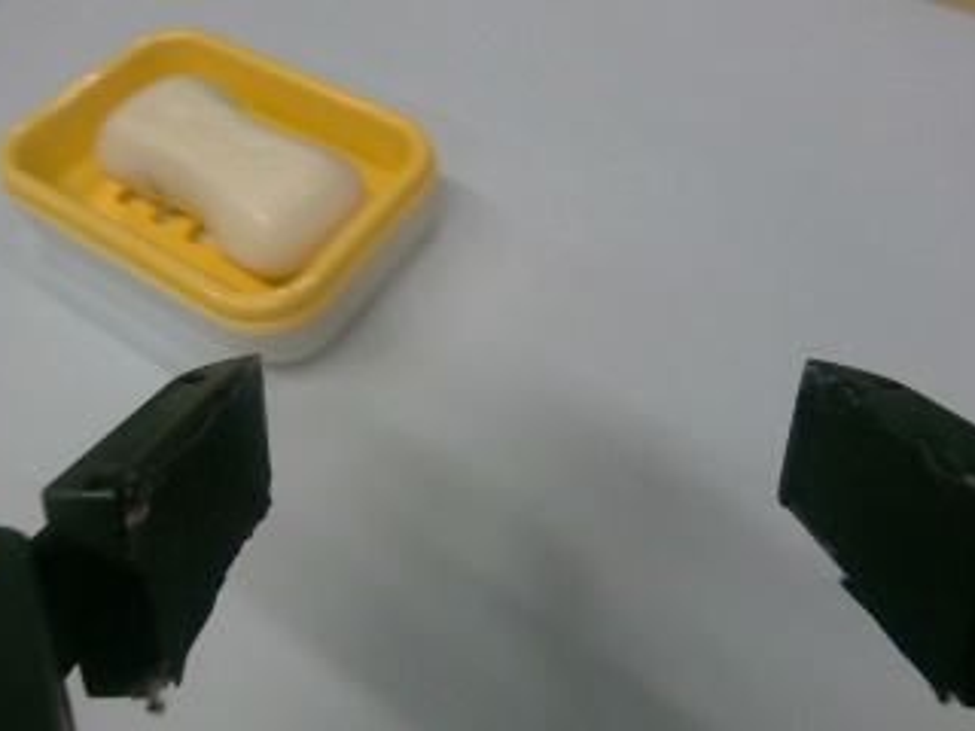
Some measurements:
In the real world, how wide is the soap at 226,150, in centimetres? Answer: My estimate is 3.8 cm.
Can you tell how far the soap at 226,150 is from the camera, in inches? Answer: Approximately 8.0 in.
